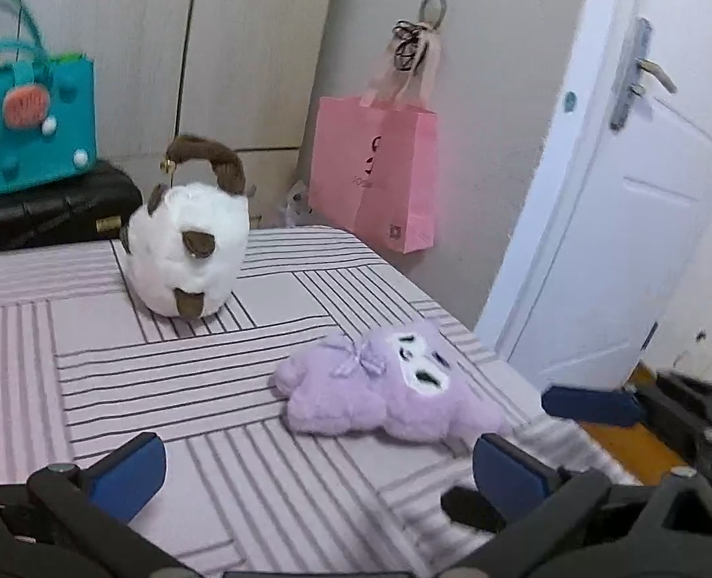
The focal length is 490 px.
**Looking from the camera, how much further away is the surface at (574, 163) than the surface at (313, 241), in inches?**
13.1in.

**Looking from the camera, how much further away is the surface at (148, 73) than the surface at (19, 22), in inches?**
9.3in.

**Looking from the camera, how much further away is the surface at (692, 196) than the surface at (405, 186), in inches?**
9.7in.

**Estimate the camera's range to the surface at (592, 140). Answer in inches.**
30.1in.

